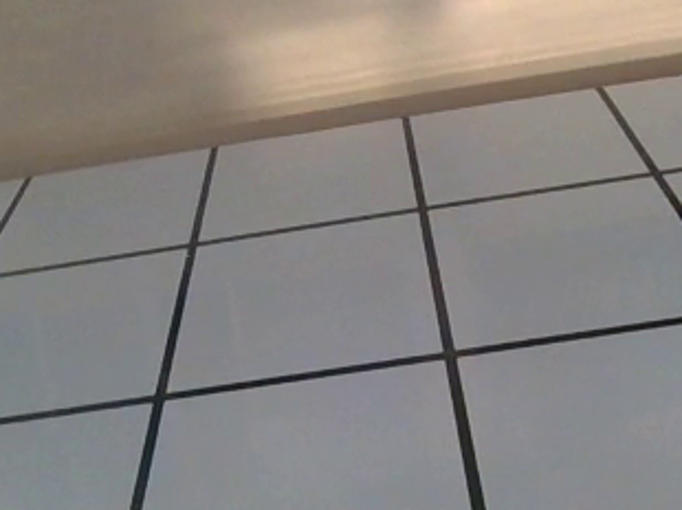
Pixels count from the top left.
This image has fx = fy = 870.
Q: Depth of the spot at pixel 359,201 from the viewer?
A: 39 cm.
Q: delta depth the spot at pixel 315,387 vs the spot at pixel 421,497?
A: 5 cm.
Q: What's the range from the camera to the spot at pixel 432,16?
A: 47 cm.
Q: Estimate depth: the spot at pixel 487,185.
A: 38 cm.
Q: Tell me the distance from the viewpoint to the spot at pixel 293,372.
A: 30 cm.
